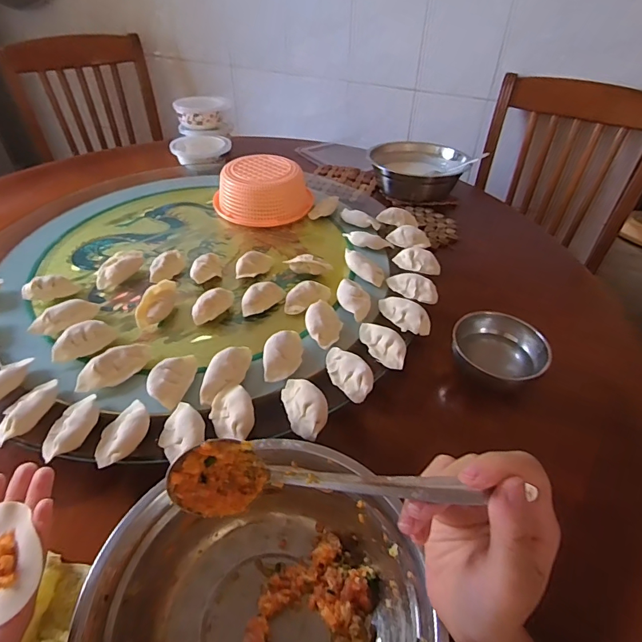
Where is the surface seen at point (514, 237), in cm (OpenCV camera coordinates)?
(49.2, -21.2, 108.5)

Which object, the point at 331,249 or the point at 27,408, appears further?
the point at 331,249

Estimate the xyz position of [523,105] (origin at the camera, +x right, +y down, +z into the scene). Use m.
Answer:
(0.518, -0.550, 1.088)

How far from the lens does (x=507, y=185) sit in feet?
3.88

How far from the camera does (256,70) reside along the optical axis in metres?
1.34

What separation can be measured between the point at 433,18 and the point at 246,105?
62.0 cm

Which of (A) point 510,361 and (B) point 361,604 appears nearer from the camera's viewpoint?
(B) point 361,604

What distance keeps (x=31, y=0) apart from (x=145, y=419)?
5.647 ft

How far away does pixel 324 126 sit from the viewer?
1.37m

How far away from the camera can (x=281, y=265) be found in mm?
624

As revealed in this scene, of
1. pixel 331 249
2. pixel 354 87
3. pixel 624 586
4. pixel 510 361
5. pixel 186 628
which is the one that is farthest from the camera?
pixel 354 87

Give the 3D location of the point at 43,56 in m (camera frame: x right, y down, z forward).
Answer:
(-0.823, -0.786, 1.265)

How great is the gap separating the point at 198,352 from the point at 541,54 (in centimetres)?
109.8

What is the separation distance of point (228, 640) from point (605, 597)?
35.3cm

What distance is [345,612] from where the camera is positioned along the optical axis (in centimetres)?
33.7

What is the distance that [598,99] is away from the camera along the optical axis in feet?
3.30

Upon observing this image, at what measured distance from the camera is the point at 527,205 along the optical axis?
119.1 cm

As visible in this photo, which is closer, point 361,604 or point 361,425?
point 361,604

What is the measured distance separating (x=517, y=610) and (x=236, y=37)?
5.026 ft

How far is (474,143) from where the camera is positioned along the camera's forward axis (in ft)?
3.90

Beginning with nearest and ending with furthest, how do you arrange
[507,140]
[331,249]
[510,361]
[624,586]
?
[624,586], [510,361], [331,249], [507,140]

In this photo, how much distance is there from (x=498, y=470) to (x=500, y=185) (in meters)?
1.16

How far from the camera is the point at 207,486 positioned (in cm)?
22.5
